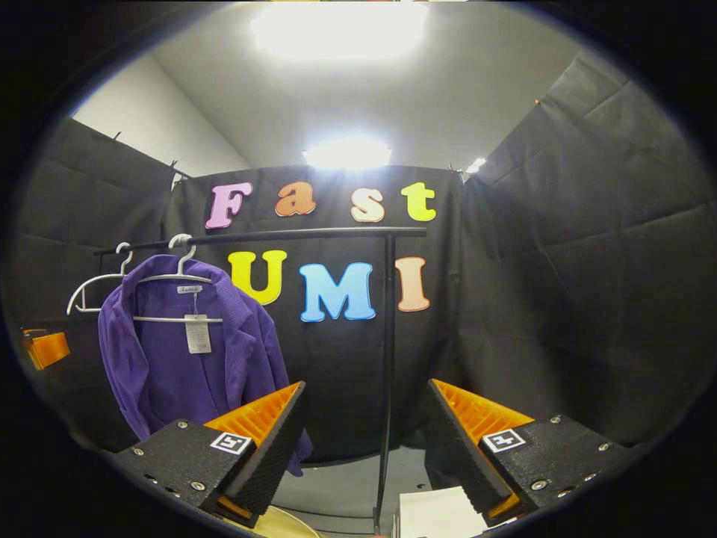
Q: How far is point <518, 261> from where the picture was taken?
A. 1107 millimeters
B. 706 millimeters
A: B.
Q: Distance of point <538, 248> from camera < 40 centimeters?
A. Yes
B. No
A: B.
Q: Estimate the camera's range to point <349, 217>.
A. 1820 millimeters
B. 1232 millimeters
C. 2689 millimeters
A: B.
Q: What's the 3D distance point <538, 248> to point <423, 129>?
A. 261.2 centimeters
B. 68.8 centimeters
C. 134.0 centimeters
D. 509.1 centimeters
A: A.
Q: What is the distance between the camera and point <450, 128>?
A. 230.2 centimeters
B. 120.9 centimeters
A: A.
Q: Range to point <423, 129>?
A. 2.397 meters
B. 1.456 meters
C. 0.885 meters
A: A.
